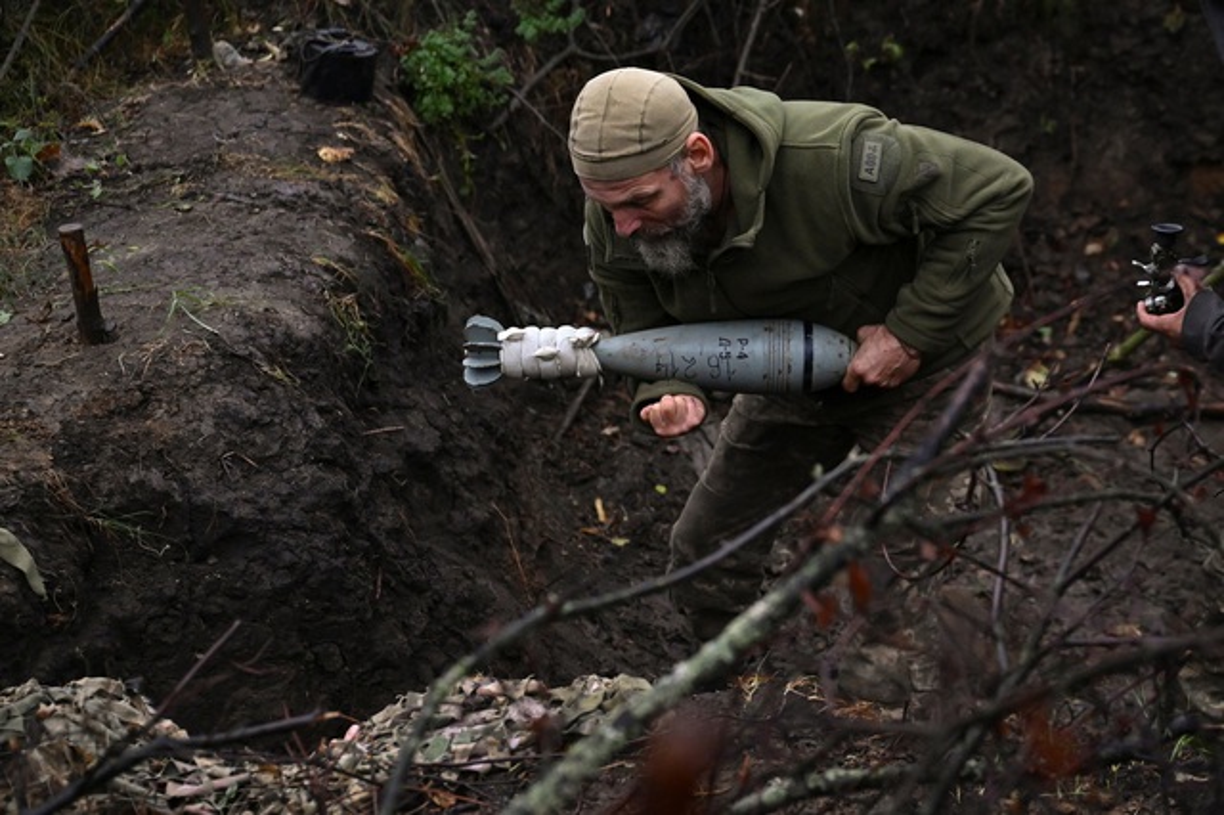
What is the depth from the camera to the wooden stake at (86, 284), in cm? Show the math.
Edges: (67, 224), (96, 344)
Actual span parallel to the image plane ≈ 36.4 cm
Span in the image = √((96 - 67)² + (344 - 224)²) = 123 px
Focal length ≈ 1420 px
Distance = focal length × actual span / span in the image = 1420 × 36.4 / 123 = 420.2 cm
